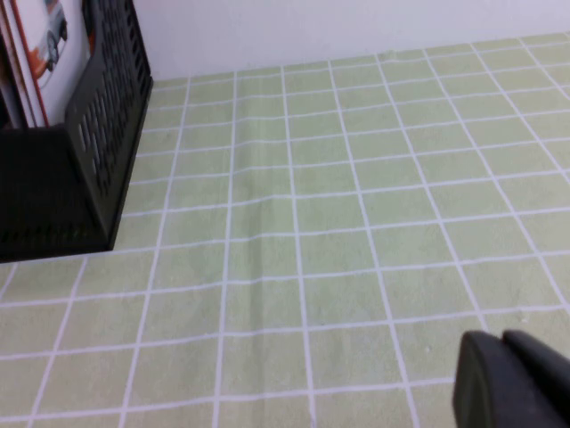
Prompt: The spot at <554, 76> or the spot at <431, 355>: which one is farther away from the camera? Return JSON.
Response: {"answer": "spot at <554, 76>"}

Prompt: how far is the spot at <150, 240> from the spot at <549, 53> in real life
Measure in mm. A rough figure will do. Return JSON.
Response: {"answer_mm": 412}

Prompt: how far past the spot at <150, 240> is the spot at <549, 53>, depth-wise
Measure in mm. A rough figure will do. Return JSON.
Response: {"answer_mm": 144}

